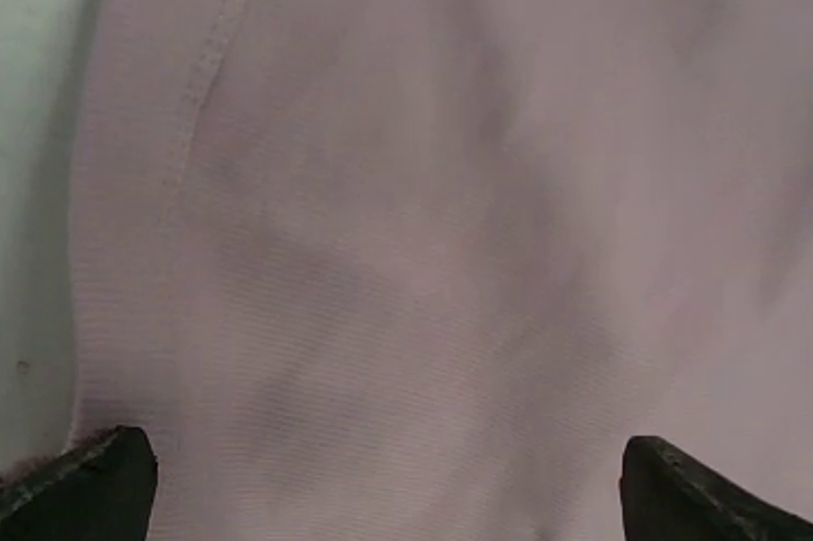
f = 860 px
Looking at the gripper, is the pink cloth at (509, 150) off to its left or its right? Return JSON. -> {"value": "right"}
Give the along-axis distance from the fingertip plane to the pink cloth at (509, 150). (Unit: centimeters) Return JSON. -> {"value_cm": 7.3}
